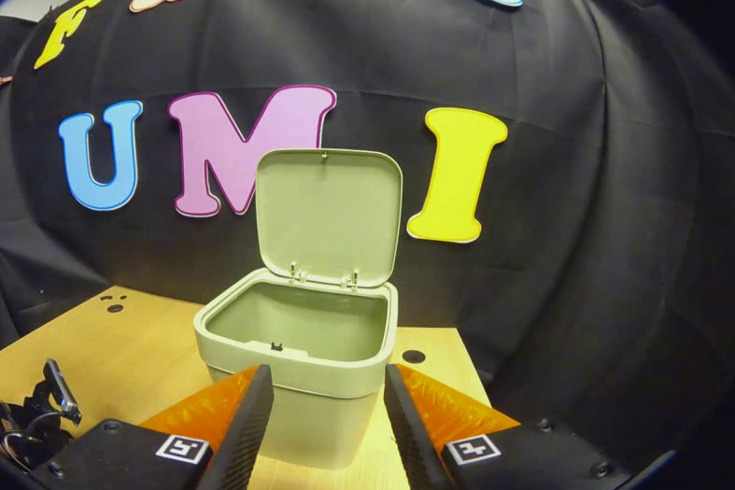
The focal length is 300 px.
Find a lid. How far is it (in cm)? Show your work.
Pixel: (329, 215)
Edges: (252, 207), (400, 223)
Span in pixels = √((400 − 252)² + (223 − 207)²) = 149 px
True span ≈ 20.0 cm
Distance from the camera = focal length × true span / span in pixels = 300 × 20.0 / 149 = 40.3 cm
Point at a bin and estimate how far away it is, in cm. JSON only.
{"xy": [291, 364], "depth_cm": 23.0}
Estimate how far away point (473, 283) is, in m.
0.61
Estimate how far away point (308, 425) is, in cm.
25.6
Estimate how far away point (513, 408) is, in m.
0.58
